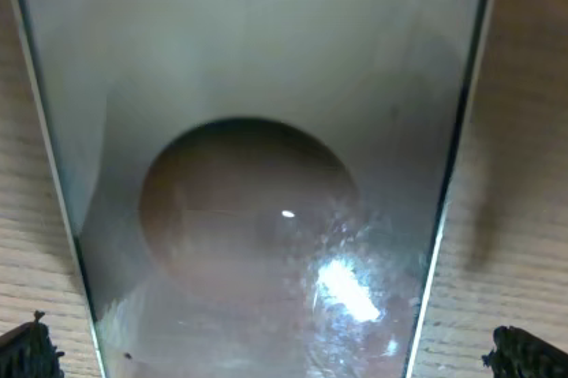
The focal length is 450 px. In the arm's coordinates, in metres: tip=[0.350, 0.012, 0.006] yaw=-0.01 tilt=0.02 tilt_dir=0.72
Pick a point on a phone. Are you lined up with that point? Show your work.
Phone: at (251, 75)
Where the gripper would land: (280, 322)
Gap right in the picture ≈ -0.006 m
Gap up in the picture ≈ 0.057 m
Picture right, in the arm's axes = (cos(yaw), sin(yaw)) = (cos(-0.01), sin(-0.01)) = (1.000, -0.010)
Picture up, in the arm's axes = (-sin(yaw), cos(yaw)) = (0.010, 1.000)
Move = gap right × picture right + gap up × picture up = -0.006 × (1.000, -0.010) + 0.057 × (0.010, 1.000) = (-0.005, 0.057) m
Target = tip + move = (0.350, 0.012) + (-0.005, 0.057) = (0.345, 0.069) m
Distance to move = √((-0.005)² + 0.057²) = 0.057 m
Lined up (within 0.02 m)? 0.057 ≥ 0.02, so no
